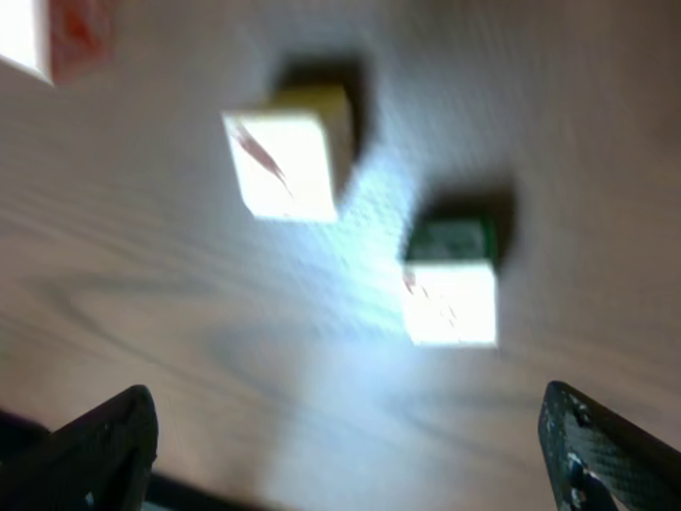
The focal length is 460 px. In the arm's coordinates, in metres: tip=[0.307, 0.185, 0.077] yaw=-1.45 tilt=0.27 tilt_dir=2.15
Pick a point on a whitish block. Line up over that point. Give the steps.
Whitish block: pixel (48, 36)
Going straight down, the gripper lands at: (399, 225)
Offset right in the image ≈ -0.103 m
Offset up in the image ≈ 0.064 m
Image right, in the arm's axes = (cos(yaw), sin(yaw)) = (cos(-1.45), sin(-1.45)) = (0.121, -0.993)
Image up, in the arm's axes = (-sin(yaw), cos(yaw)) = (0.993, 0.121)
Move = offset right · image right + offset up · image up = -0.103 · (0.121, -0.993) + 0.064 · (0.993, 0.121) = (0.051, 0.110) m
Target = tip + move = (0.307, 0.185) + (0.051, 0.110) = (0.358, 0.295) m
Length of the move = √(0.051² + 0.110²) = 0.121 m
Lined up already (within 0.02 m)? 0.121 ≥ 0.02, so no
